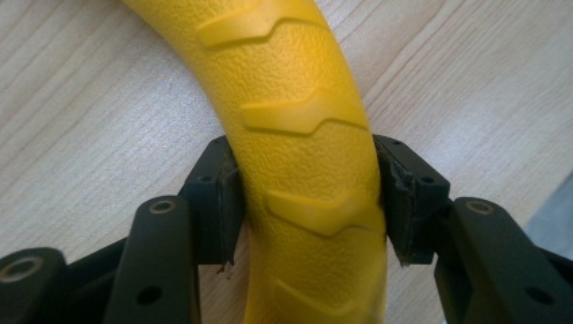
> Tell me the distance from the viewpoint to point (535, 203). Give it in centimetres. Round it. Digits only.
14
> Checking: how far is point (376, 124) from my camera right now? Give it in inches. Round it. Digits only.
5
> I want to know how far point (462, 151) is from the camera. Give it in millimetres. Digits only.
132
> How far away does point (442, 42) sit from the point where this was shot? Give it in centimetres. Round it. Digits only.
13
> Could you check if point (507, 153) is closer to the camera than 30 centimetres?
yep
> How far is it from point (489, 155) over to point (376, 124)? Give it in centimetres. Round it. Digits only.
6
